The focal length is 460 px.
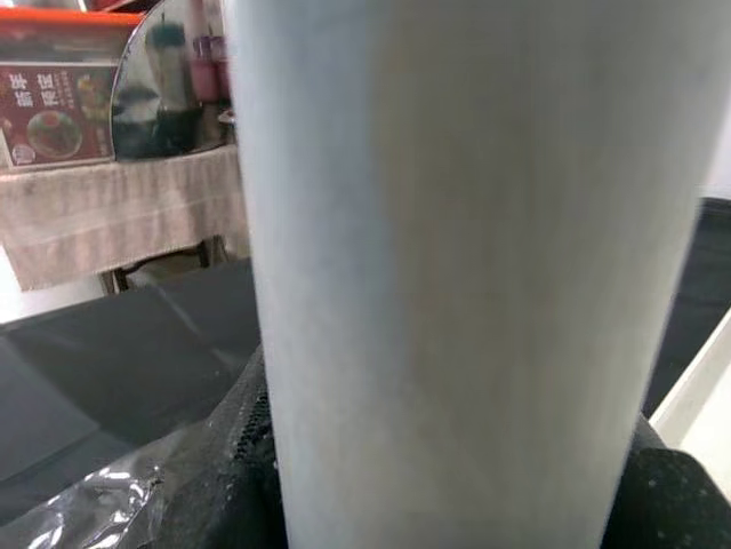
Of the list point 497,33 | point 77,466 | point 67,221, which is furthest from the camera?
point 67,221

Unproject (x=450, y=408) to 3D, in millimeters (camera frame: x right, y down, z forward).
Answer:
(10, 16, 52)

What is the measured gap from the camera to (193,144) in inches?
31.70

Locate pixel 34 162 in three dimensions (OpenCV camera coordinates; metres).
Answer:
(-0.480, -0.153, 0.668)

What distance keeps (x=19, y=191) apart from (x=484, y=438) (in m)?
0.787

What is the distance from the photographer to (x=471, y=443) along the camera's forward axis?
54mm

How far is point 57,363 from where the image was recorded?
301 millimetres

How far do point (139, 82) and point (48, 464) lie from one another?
25.97 inches

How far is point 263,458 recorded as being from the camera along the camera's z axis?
0.210ft

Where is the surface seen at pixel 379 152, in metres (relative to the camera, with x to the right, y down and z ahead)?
(0.001, -0.011, 0.043)

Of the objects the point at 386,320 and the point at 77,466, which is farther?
the point at 77,466

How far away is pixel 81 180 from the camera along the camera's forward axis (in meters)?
0.695

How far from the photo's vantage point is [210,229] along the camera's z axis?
86.8 cm

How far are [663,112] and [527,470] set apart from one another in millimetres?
42

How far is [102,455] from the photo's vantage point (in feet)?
0.762

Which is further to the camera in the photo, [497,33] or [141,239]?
[141,239]

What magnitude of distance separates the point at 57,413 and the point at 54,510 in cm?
6.8

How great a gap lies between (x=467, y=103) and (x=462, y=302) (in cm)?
1.9

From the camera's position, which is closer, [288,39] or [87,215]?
[288,39]

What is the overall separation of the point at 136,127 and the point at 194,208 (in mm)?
164

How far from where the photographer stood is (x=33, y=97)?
2.138 feet

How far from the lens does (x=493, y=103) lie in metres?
0.040

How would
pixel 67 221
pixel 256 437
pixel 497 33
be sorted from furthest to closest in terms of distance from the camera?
pixel 67 221, pixel 256 437, pixel 497 33
